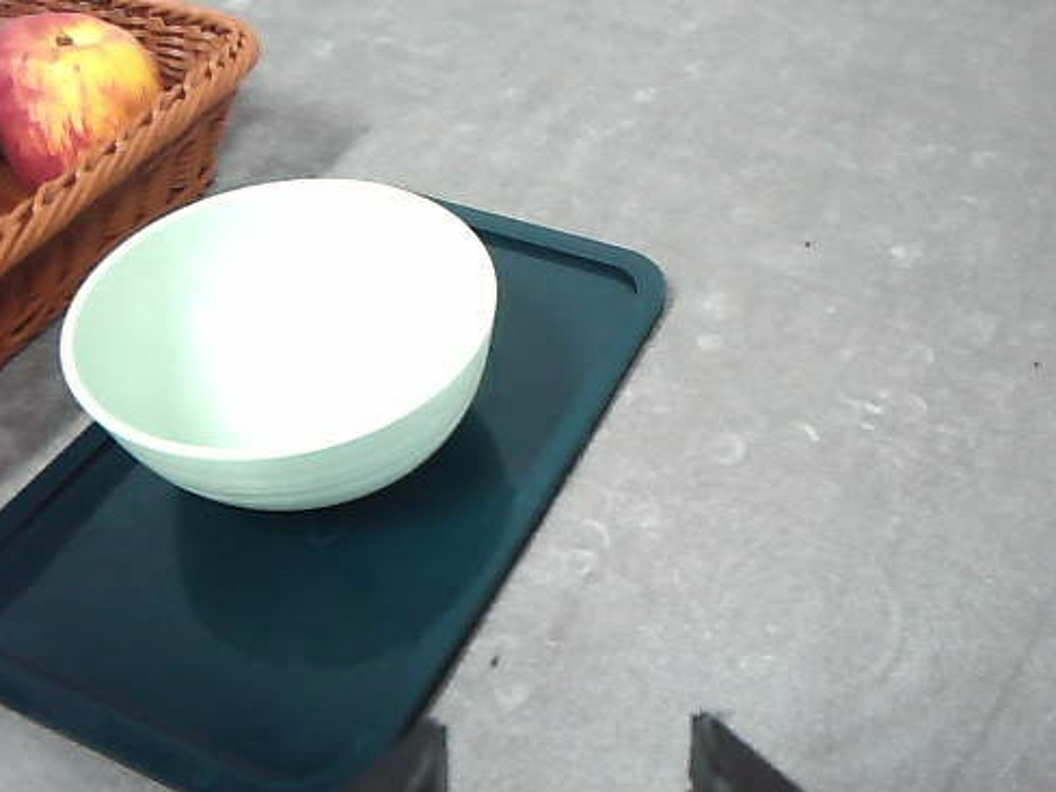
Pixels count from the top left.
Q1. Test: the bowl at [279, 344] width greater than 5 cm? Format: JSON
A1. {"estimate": true}

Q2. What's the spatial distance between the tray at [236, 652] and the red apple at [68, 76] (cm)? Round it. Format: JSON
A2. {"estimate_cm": 24}

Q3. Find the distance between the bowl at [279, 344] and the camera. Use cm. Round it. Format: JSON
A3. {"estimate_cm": 35}

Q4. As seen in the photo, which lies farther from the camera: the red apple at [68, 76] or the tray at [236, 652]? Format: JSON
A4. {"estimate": "red apple"}

